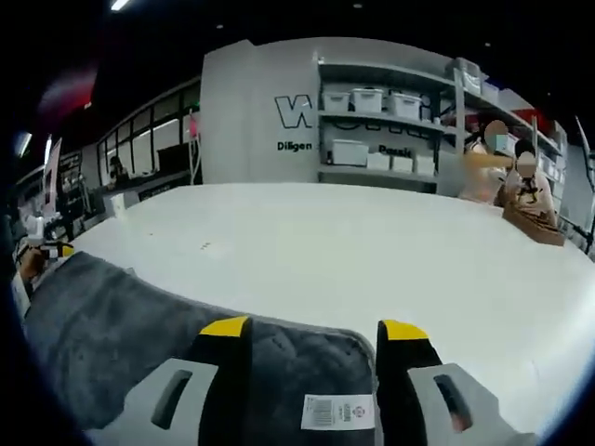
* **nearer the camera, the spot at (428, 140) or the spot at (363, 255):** The spot at (363, 255).
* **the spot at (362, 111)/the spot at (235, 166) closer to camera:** The spot at (362, 111).
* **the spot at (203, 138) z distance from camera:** 2.3 m.
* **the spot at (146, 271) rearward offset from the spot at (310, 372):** 0.1 m.
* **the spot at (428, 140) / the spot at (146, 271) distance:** 2.9 m.
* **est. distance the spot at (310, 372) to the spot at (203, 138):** 3.0 m.
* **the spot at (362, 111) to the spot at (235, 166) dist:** 1.8 m.
